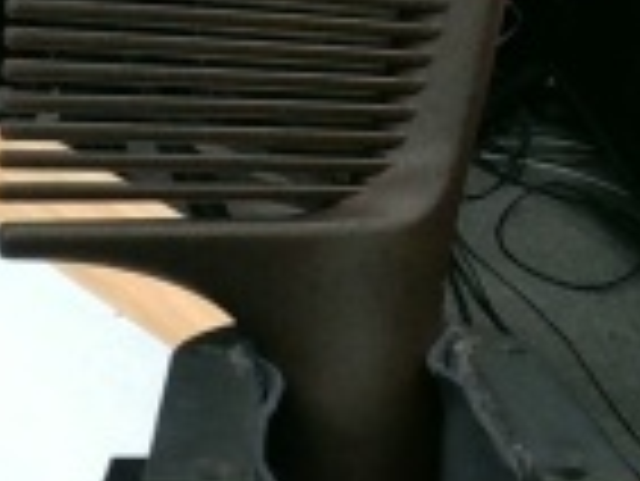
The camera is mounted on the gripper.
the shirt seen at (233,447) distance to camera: Not visible
distance from the comb seen at (306,147) to the point at (605,360): 148.7 cm
